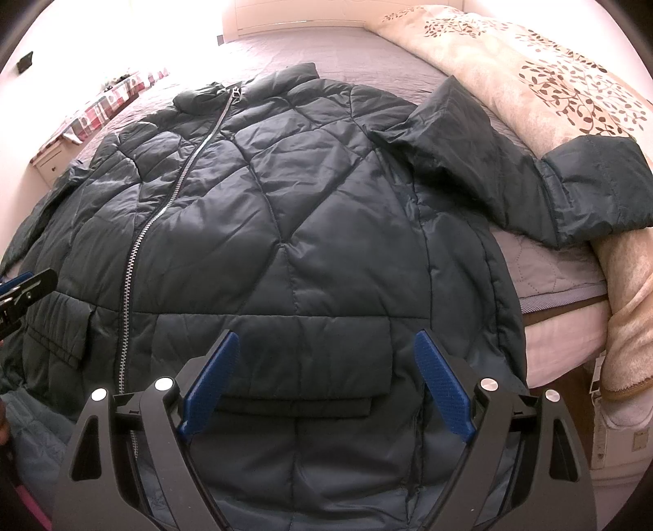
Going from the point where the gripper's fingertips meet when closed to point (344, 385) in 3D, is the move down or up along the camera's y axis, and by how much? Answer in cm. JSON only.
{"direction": "down", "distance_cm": 2.2}

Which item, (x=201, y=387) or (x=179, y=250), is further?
(x=179, y=250)

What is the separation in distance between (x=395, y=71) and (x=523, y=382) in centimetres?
63.7

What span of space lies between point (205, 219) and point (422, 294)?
147 mm

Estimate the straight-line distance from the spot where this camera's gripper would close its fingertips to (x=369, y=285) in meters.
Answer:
0.037

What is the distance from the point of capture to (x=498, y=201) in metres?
0.181

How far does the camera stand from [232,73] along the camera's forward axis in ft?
1.562

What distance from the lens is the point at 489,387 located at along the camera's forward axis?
0.064m

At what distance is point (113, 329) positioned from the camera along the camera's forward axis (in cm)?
12.4

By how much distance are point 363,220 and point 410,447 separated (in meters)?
0.141

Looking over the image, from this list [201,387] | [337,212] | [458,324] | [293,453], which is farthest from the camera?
[337,212]

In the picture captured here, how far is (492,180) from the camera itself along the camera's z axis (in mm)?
186

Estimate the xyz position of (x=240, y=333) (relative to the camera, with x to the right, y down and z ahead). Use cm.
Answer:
(-4.4, 3.4, 12.3)

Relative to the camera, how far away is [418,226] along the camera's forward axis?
0.164 metres

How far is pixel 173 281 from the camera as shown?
136 millimetres

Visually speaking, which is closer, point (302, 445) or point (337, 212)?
point (302, 445)

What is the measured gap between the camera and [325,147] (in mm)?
215

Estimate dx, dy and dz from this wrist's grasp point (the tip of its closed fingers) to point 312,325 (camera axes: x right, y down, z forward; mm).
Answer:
(-8, -7, -4)

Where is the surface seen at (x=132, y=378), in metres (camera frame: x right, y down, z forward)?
(-0.125, 0.071, 0.116)

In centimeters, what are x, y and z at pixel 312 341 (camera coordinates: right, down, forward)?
(-0.6, 3.7, 12.2)

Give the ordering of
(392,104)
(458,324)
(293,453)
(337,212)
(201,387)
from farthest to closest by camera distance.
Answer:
(392,104), (337,212), (458,324), (293,453), (201,387)

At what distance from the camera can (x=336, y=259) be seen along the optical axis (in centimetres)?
14.5

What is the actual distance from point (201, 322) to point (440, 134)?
21.9cm

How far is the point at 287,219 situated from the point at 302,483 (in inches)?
6.34

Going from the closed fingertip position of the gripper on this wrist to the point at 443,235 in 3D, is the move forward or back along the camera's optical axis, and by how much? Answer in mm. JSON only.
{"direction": "forward", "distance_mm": 30}

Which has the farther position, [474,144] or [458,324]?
[474,144]

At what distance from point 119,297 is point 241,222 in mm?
104
